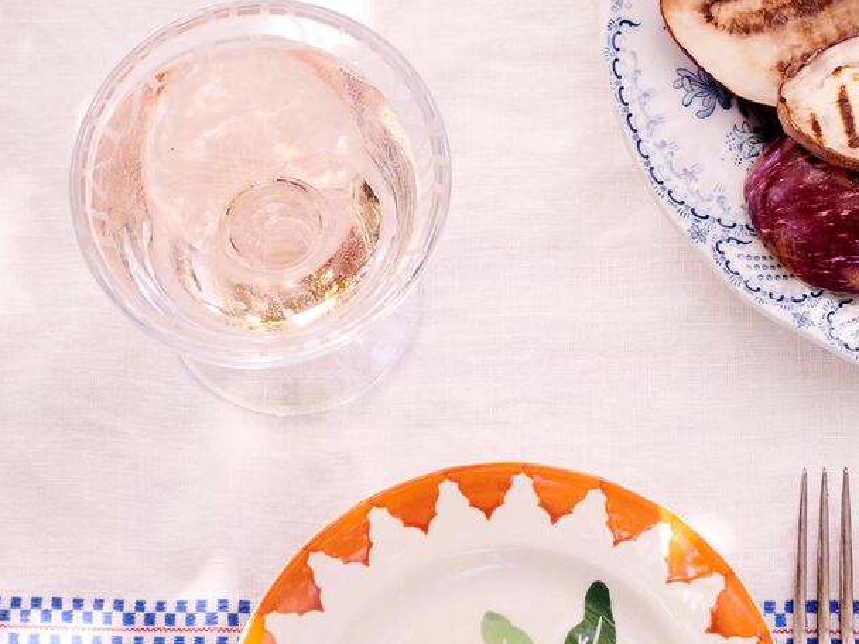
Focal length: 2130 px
- Compute the norm of the vector from the drinking glass at (266, 201) to point (584, 535).
1) 0.07 m
2) 0.14 m
- 2) 0.14 m
- Now find how far point (38, 311) is from point (242, 95).
1) 0.03 m
2) 0.06 m
3) 0.04 m
4) 0.09 m
- 4) 0.09 m
- What depth would a depth sensor at the camera report for point (38, 311)?
1) 0.97 m
2) 0.66 m
3) 0.45 m
- 2) 0.66 m
- Say the depth of the drinking glass at (266, 201).
1) 0.41 m
2) 0.26 m
3) 1.00 m
4) 0.64 m
- 4) 0.64 m
- How far is point (584, 535) from me, looking through this camera?
1) 1.11 m
2) 0.62 m
- 2) 0.62 m
- Let me know the depth of point (575, 531).
1) 0.62 m
2) 1.24 m
- 1) 0.62 m
